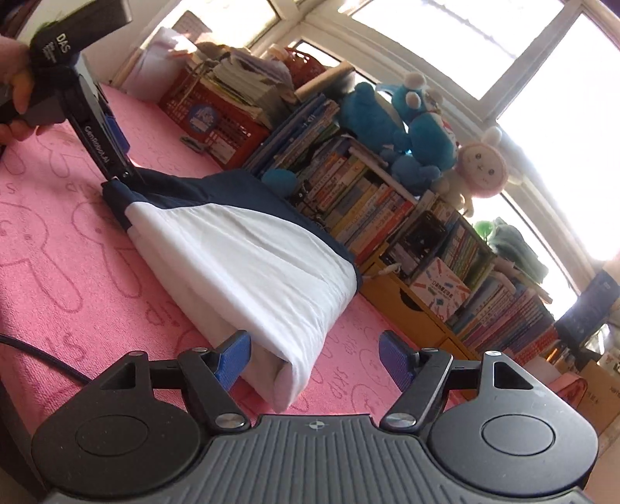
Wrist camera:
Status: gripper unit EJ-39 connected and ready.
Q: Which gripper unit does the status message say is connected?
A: EJ-39
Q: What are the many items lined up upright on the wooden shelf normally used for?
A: Reading
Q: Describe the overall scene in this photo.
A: A tilted view shows a black gripper in front of a bed or table covered with a pink cloth, where a folded white and navy piece of fabric lies. At the left edge a hand holds another black gripper device touching the fabric. Behind it are rows of books, plush toys and a red basket beneath bright windows.
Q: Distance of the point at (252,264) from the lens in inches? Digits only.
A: 8.3
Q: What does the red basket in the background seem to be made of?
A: It seems to be made of plastic.
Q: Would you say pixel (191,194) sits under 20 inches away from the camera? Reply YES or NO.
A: YES.
